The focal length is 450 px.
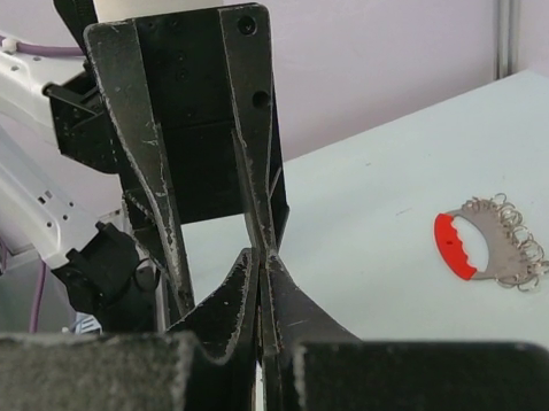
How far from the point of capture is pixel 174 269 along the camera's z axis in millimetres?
163

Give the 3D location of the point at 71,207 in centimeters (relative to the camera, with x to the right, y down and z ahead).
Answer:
(-22.6, 0.2, 49.3)

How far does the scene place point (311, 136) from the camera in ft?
2.822

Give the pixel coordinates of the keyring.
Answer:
(488, 245)

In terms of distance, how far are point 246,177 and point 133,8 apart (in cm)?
9.2

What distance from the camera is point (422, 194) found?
2.107 feet

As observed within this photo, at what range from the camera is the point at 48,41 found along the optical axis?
0.640 meters

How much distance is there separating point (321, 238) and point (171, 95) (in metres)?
0.447

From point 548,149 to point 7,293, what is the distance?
2.829 ft

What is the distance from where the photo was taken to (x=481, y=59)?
865mm

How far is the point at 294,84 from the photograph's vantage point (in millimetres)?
800

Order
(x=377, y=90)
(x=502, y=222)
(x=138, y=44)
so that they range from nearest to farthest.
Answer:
(x=138, y=44)
(x=502, y=222)
(x=377, y=90)

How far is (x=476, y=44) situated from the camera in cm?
84.7

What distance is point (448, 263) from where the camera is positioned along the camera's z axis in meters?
0.528

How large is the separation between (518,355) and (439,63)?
90.9cm

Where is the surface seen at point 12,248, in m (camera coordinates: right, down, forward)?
(-0.467, 0.077, 0.782)

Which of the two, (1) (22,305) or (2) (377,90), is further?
(2) (377,90)

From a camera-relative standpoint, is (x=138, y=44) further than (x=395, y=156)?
No
